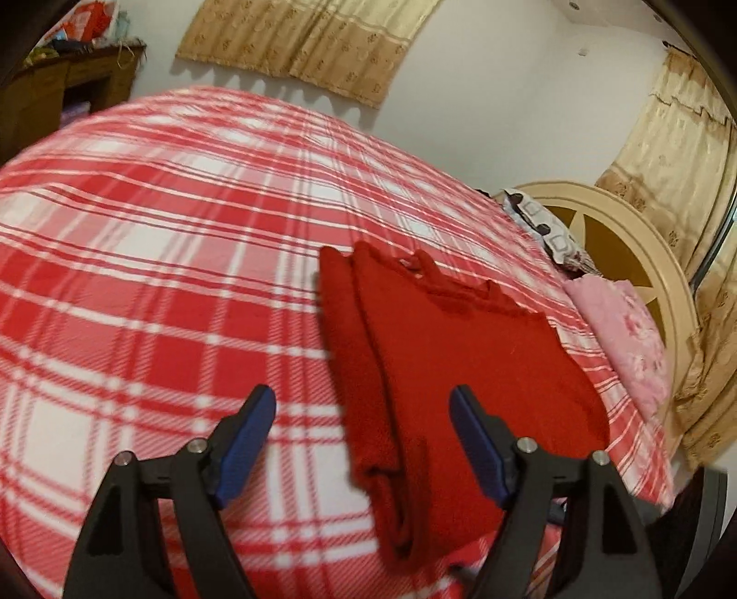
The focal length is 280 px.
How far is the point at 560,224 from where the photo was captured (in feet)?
2.992

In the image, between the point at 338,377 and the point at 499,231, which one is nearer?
the point at 338,377

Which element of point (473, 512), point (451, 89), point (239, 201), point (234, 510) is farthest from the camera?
point (451, 89)

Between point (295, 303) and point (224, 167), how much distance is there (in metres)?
0.229

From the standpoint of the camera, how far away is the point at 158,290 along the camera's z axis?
5.71 inches

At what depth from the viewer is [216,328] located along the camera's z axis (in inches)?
6.00

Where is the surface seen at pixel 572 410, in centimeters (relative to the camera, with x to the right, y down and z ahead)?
(25.7, 11.7, 25.8)

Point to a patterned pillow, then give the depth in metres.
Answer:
(547, 230), 0.916 metres

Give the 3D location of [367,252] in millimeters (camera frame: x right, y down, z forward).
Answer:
(6, -57, 257)

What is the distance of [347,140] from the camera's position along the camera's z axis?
2.260 ft

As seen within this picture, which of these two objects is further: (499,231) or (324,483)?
(499,231)

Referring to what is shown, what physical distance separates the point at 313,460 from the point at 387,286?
0.515 feet

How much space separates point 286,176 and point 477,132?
7.126 ft

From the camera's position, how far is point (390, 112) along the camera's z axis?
1643 mm

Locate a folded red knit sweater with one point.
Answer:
[467, 378]

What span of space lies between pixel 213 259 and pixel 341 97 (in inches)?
77.54

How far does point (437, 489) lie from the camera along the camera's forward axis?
130 millimetres

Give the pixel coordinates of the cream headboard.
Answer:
(645, 249)

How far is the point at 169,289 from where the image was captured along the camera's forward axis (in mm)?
150

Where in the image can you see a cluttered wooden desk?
(69, 87)

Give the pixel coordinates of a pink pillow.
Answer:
[626, 341]

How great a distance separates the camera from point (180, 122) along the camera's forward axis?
332mm
